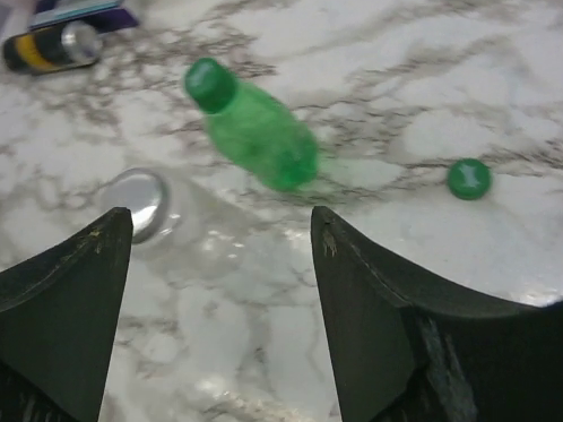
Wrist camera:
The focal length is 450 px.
Q1. Which sideways direction, as seen in the image, moves the gripper away from the silvery cap at (139,201)?
A1. Right.

Q2. If the small cap at (468,179) stays put, which way does the silvery cap at (139,201) go to reach it, right or left?
A2. Right.

